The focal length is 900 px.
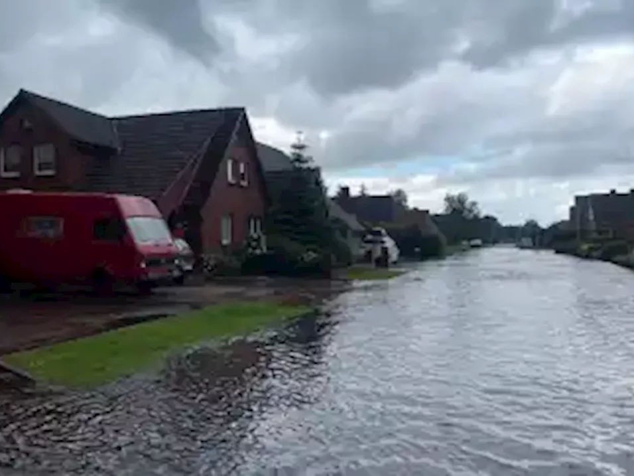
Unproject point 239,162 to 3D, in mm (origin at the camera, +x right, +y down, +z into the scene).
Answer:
(-3434, -3302, 39516)

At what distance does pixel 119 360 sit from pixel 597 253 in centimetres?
6026

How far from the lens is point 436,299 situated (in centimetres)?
2408

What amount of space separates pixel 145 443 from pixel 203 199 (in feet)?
93.9

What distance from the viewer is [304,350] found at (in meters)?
13.7

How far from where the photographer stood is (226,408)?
9.20m

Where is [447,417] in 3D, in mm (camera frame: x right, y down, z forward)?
(1286, 1759, 8818)

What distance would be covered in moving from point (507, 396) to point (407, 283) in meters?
22.3

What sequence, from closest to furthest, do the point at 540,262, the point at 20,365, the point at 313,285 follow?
1. the point at 20,365
2. the point at 313,285
3. the point at 540,262

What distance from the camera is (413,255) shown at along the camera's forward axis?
72.9 metres

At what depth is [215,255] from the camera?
3611 centimetres

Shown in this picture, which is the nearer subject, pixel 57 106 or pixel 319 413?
pixel 319 413

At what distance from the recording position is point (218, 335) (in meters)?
15.3

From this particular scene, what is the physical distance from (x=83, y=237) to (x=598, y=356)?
1511cm

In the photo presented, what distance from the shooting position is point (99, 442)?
7.69m

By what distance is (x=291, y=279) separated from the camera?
107ft

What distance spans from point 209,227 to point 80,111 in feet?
27.0

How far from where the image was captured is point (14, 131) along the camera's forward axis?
36165 mm

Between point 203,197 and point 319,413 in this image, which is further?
point 203,197

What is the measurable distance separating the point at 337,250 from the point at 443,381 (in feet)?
105

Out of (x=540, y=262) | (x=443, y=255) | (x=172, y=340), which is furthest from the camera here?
(x=443, y=255)

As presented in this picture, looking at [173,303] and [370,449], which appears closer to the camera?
[370,449]

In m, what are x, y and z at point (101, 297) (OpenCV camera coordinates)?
(-5.55, 1.54, 23.05)
